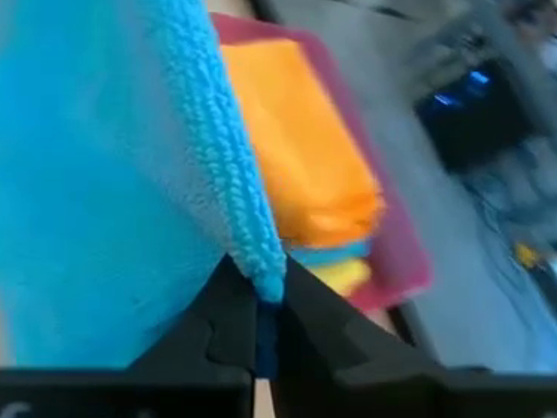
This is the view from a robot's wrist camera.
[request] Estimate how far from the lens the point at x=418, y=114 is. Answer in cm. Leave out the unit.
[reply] 309.5
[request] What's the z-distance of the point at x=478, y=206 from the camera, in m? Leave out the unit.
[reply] 3.066
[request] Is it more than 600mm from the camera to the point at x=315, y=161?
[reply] No
